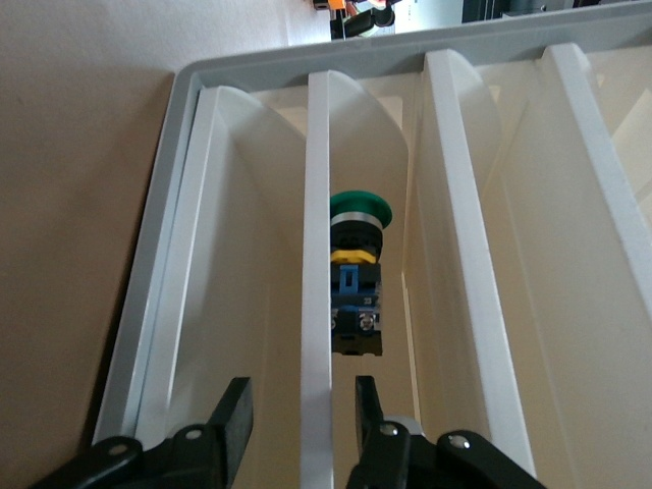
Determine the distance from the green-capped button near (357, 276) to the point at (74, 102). 13cm.
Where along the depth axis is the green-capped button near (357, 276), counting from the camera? 18cm.
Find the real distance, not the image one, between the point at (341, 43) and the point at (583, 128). 14cm.
